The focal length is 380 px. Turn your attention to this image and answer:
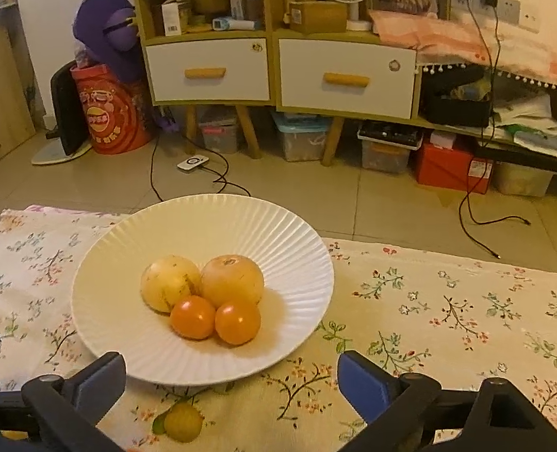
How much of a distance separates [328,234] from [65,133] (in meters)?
1.00

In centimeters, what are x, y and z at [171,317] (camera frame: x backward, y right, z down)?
(-27.7, -8.1, 6.9)

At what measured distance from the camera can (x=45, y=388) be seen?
2.87 inches

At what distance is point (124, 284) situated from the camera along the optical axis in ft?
1.01

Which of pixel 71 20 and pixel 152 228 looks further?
pixel 71 20

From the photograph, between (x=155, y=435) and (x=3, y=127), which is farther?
(x=3, y=127)

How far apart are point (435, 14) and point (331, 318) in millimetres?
1127

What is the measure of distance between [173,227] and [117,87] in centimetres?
104.4

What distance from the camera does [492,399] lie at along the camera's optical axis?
7.4 centimetres

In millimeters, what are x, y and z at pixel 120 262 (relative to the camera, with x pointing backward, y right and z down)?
(-323, -141, 31)

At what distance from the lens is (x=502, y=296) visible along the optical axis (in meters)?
0.32

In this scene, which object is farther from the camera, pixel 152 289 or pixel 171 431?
pixel 152 289

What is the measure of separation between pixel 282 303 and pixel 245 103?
0.90 metres

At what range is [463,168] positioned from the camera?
102.9 cm

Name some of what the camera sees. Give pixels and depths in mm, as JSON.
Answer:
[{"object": "small brownish fruit", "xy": [183, 421], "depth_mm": 217}, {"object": "white ribbed plate", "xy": [132, 248], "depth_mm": 337}]

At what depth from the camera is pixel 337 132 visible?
3.641 feet

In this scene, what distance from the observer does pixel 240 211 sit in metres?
0.37

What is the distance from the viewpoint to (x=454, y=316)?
30.4 cm
